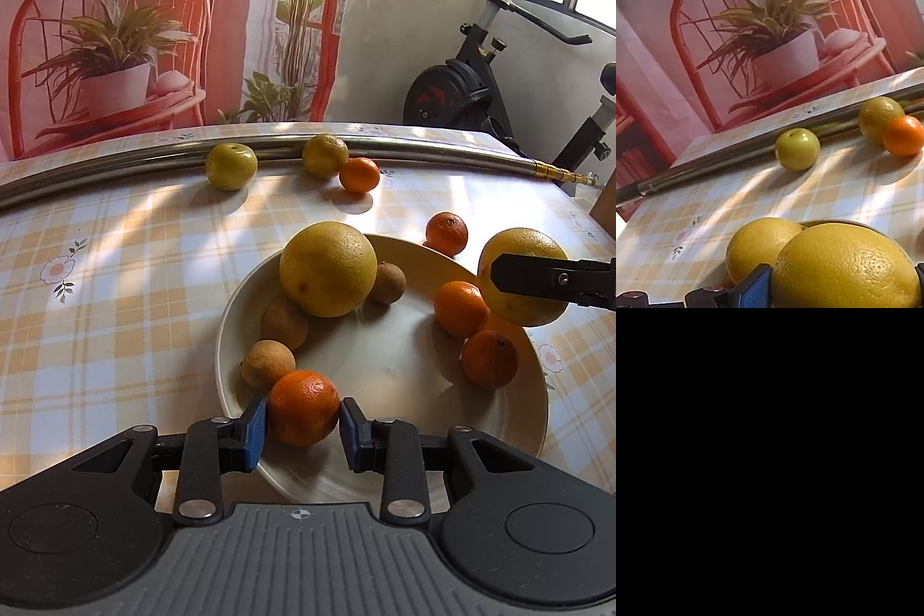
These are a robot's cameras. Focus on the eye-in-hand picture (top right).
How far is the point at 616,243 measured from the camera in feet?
1.78

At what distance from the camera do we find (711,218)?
1.394 feet

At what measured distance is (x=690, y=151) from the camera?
70.1 centimetres

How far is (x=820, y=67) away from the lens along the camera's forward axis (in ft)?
2.52

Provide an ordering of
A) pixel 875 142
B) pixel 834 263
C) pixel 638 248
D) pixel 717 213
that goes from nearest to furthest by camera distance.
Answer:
1. pixel 834 263
2. pixel 875 142
3. pixel 717 213
4. pixel 638 248

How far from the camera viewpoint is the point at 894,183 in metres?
0.30

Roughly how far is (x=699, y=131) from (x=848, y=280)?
711 mm

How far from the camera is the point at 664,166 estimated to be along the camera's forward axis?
794mm

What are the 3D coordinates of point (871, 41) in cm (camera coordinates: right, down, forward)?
(21.8, -25.6, 77.6)

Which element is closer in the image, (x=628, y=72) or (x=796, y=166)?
(x=796, y=166)

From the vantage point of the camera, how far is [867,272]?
0.11 m

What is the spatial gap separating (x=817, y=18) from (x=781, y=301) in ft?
2.31

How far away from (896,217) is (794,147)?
0.474 feet

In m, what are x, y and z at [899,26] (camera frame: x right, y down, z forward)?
(0.284, -0.298, 0.775)

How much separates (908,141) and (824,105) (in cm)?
23.9

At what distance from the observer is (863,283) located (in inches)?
4.38

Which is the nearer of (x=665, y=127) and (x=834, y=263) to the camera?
(x=834, y=263)

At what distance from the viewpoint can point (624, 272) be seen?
44.3cm

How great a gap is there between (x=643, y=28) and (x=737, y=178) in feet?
1.38

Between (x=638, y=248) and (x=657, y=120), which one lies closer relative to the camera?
(x=638, y=248)

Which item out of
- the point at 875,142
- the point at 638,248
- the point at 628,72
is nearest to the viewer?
the point at 875,142

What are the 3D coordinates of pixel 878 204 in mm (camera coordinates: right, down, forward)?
(87, 41, 286)

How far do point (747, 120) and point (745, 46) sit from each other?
0.16 meters
